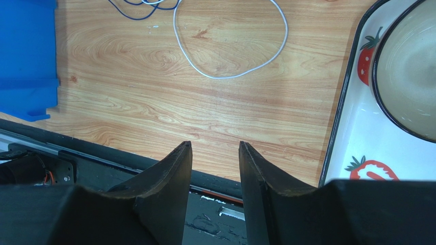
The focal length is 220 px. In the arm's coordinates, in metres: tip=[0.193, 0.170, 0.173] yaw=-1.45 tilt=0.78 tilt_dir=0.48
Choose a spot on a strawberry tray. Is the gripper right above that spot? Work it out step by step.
Strawberry tray: at (353, 142)
Where the gripper would land: (255, 115)
Offset right in the image ~ 0.117 m
Offset up in the image ~ -0.028 m
Image right, in the arm's axes = (cos(yaw), sin(yaw)) = (cos(-1.45), sin(-1.45)) = (0.121, -0.993)
Image up, in the arm's axes = (-sin(yaw), cos(yaw)) = (0.993, 0.121)
Move = offset right * image right + offset up * image up = 0.117 * (0.121, -0.993) + (-0.028) * (0.993, 0.121) = (-0.014, -0.120) m
Goal = tip + move = (0.193, 0.170) + (-0.014, -0.120) = (0.179, 0.050) m
Distance to move = sqrt((-0.014)**2 + (-0.120)**2) = 0.121 m
Lined up (within 0.02 m)? 0.121 >= 0.02, so no
